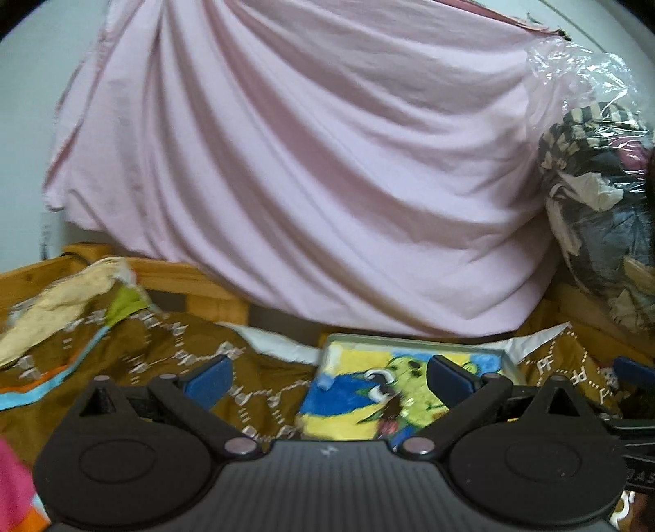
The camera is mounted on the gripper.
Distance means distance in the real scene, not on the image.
- How far do you reckon point (344, 390) is from point (573, 271)?
- 21.4 inches
- How far does the camera sit from point (164, 267)?
- 20.4 inches
- Quick one: point (326, 412) nearer the lens than point (573, 271)?
- Yes
- How far is point (344, 390) from me, looking through this camera?
- 18.4 inches
